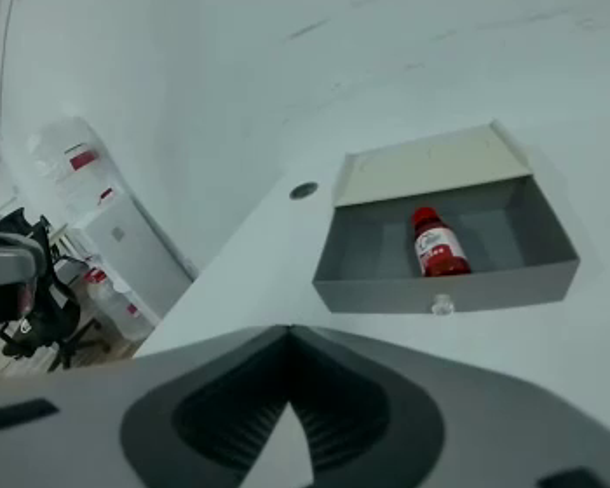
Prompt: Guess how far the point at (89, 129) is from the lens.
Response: 35.5 in

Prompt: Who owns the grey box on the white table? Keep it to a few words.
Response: Can't tell from the photo

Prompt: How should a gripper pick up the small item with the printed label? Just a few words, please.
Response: Gently, around its sides

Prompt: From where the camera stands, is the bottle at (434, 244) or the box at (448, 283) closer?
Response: the box

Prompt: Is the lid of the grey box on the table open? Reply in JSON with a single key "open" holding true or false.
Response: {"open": true}

